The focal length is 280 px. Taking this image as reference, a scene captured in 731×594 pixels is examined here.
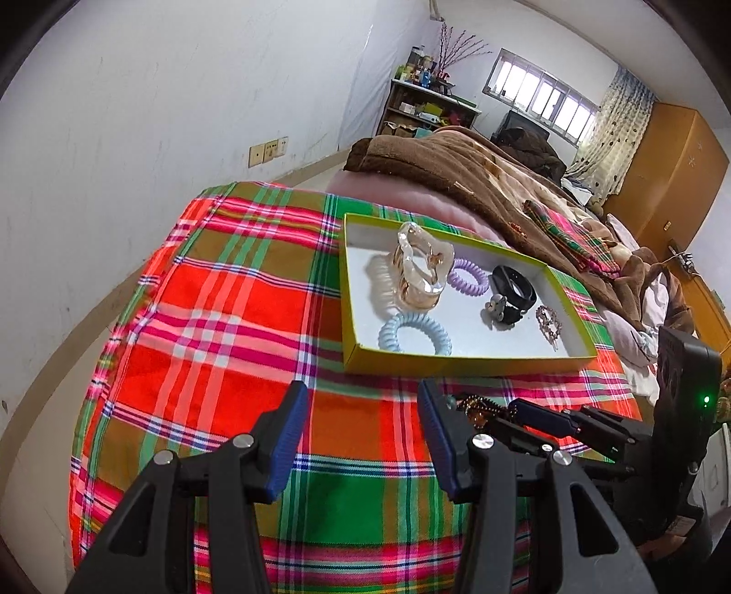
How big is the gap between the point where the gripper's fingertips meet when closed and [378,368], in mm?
48

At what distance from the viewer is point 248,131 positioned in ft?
2.71

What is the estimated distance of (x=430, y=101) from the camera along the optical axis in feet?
5.80

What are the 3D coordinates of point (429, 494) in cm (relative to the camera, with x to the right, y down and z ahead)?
(4.1, 10.9, 14.1)

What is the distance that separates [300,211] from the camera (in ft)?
0.94

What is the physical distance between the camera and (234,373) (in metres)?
0.16

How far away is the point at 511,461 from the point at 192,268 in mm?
240

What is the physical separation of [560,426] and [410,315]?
0.15 m

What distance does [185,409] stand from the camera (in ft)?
0.43

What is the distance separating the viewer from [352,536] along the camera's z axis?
118 mm

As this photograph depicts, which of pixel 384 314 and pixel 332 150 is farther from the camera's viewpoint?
pixel 332 150

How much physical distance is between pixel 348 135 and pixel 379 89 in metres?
0.51

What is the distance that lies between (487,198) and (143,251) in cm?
96.1

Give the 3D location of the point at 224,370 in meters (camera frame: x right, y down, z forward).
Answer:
(-0.084, 0.034, 0.155)

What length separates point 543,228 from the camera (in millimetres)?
641

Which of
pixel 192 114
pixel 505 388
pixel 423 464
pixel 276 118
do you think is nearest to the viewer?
pixel 423 464

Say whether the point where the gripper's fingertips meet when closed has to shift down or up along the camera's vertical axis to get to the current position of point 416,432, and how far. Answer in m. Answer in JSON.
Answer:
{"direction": "down", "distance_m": 0.041}

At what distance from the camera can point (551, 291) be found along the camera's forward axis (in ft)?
1.01

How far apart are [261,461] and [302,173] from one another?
1.52 m

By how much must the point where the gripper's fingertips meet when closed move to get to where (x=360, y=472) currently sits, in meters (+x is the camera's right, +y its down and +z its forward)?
(0.000, 0.055, 0.012)

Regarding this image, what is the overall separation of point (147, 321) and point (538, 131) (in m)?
2.80

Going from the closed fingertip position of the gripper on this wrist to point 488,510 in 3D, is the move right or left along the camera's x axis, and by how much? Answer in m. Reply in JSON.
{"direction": "right", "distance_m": 0.030}

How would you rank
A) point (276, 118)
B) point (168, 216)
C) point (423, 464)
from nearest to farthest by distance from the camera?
1. point (423, 464)
2. point (168, 216)
3. point (276, 118)

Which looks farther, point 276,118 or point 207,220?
point 276,118

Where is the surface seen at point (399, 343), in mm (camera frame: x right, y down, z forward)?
(29, 21, 209)

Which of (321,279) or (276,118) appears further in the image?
(276,118)

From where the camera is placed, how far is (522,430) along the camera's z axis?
14.7 cm
